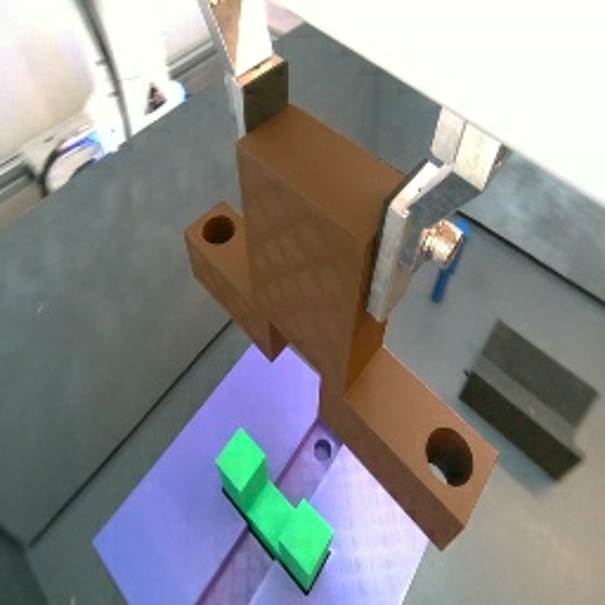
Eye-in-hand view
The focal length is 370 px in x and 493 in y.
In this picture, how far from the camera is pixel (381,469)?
Around 17.8 centimetres.

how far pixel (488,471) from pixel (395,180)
Around 10.1 centimetres.

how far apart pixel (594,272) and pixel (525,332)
Around 12.5 centimetres.

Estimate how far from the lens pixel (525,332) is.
Around 49.4 centimetres.

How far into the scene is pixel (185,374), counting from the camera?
Around 46.6 centimetres.

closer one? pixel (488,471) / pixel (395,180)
Pixel (395,180).

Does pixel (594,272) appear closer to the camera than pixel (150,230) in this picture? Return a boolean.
False

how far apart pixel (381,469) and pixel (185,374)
Around 34.0 centimetres.

